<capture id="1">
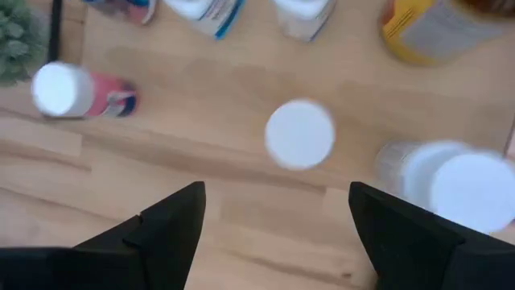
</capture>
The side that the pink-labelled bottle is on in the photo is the left.
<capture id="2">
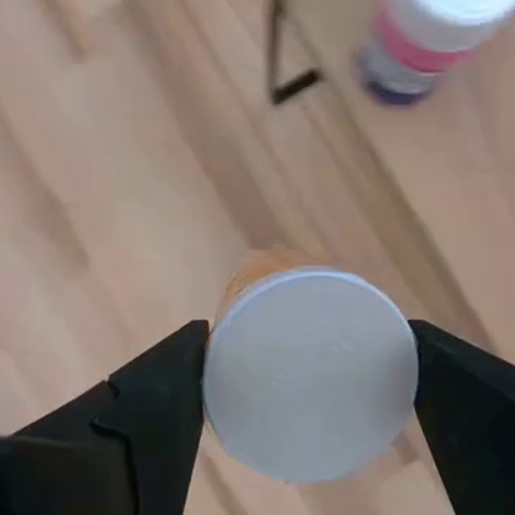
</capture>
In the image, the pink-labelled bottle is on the right.
